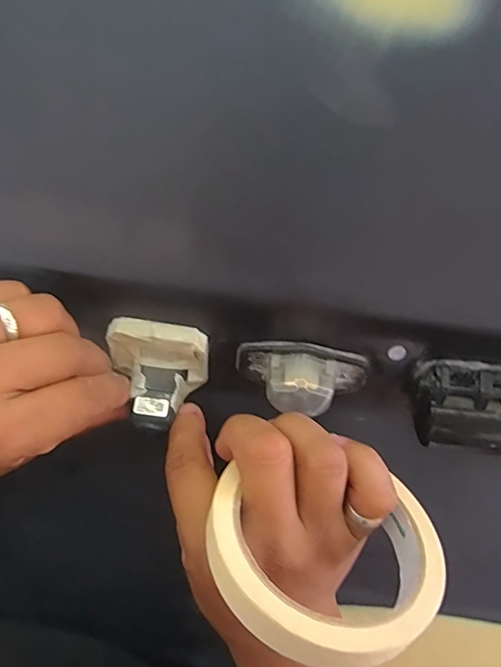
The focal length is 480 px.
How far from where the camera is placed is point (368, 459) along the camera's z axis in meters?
0.21

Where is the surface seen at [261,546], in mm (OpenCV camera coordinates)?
(4, 92, 196)

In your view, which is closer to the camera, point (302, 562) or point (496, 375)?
point (302, 562)

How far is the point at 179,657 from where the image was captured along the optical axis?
0.34 m

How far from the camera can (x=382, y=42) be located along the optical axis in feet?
0.62

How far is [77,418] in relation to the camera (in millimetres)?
201

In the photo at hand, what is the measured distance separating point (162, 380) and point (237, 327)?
50mm

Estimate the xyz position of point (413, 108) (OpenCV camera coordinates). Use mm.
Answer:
(63, -86, 195)

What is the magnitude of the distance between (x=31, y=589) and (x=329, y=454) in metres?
0.30

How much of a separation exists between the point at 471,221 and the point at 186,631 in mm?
406

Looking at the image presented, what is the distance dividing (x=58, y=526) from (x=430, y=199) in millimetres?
421

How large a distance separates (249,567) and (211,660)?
229 millimetres

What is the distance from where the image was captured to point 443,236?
1.416 feet

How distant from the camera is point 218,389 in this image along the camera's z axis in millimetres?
276

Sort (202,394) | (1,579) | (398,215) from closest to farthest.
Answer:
(202,394) < (1,579) < (398,215)

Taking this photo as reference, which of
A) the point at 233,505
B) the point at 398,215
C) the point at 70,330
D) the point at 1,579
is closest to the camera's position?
the point at 233,505

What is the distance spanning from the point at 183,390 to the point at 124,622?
0.23 meters

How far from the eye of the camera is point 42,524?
37.4cm

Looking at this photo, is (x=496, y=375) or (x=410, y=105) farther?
(x=496, y=375)

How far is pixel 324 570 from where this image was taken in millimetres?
218

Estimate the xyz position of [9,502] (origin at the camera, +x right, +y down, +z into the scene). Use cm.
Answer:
(-19.7, 13.8, 36.7)

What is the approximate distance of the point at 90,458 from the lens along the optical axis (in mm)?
393

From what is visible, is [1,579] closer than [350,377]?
No
